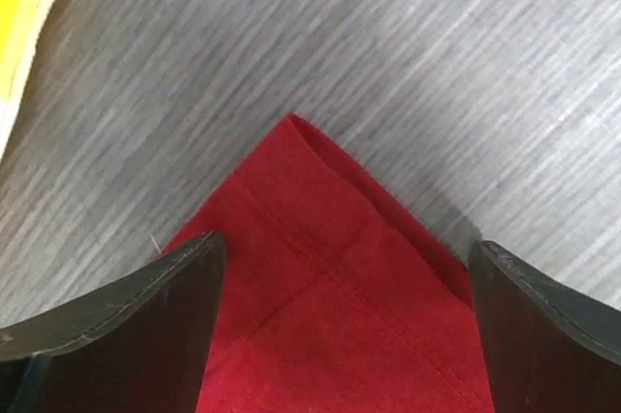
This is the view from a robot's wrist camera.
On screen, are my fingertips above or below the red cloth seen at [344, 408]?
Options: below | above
above

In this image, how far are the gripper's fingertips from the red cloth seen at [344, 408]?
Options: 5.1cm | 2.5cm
5.1cm

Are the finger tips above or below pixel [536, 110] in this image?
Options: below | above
below

